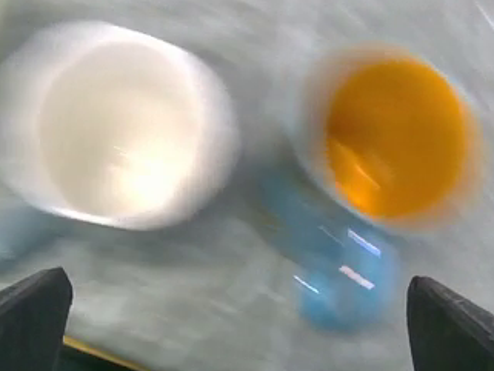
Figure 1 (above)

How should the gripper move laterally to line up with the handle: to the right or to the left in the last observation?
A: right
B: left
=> B
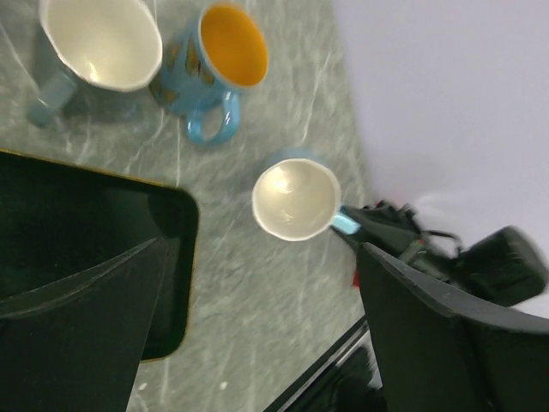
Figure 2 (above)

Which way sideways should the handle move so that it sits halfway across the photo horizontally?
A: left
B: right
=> B
